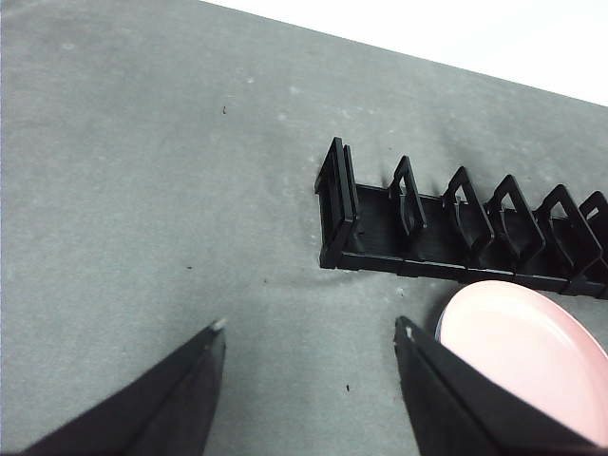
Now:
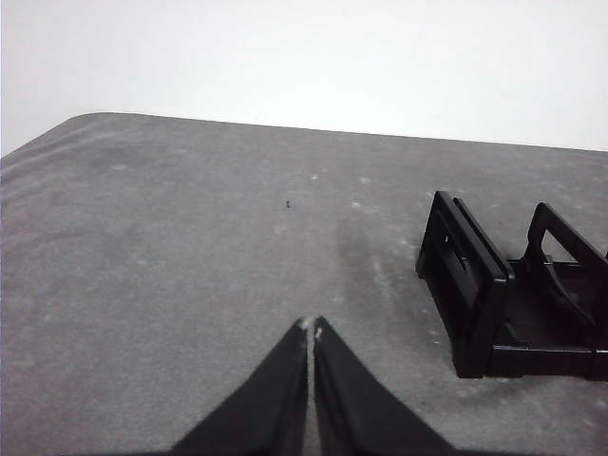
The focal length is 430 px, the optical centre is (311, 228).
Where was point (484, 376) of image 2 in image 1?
[336, 268]
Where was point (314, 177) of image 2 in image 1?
[251, 80]
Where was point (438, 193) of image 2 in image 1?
[335, 139]
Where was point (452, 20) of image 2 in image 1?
out of view
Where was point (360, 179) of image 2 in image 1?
[290, 88]
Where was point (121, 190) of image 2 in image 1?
[74, 76]
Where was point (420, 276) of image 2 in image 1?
[316, 192]
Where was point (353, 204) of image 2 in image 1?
[280, 116]
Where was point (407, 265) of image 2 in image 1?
[308, 181]
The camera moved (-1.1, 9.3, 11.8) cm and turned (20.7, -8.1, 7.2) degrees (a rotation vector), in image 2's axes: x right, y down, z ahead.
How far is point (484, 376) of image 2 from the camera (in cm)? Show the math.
In image 1: (336, 268)
Lens distortion: small
With the camera's turn undone = (336, 268) rotated by (-20.7, 8.1, -7.2) degrees = (421, 432)
Shift in x = 421 - 484 = -63 px
Pixels from centre = 421 - 311 = 110 px
Depth = (focal length * move right - pixels from centre * move ahead) / shift = (430 * (-1.1) - 110 * 11.8) / (-63) = (-473 - 1298) / (-63) = -1771 / (-63) = 28.1 cm
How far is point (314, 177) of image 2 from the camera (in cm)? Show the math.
In image 1: (251, 80)
Lens distortion: small
With the camera's turn undone = (251, 80) rotated by (-20.7, 8.1, -7.2) degrees = (307, 246)
Shift in y = 246 - 177 = 69 px
Pixels from centre = 246 - 228 = 18 px
Depth = (focal length * move down - pixels from centre * move ahead) / shift = (430 * 9.3 - 18 * 11.8) / 69 = (3999 - 212.4) / 69 = 3786.6 / 69 = 54.9 cm
